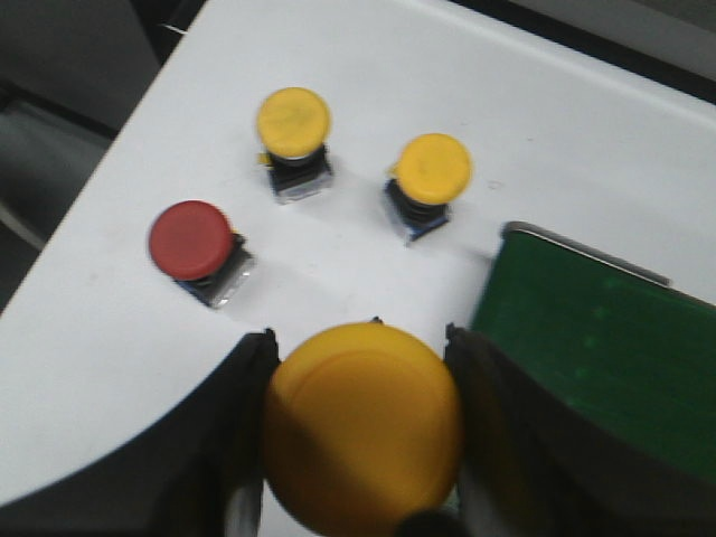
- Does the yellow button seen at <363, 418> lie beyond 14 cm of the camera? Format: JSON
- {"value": false}
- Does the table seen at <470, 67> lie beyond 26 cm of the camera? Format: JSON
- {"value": true}
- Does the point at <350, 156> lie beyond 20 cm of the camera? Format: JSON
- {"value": true}
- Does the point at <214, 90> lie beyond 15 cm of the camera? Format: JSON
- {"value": true}
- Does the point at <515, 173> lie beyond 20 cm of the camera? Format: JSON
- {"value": true}
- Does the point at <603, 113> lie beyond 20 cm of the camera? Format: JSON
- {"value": true}
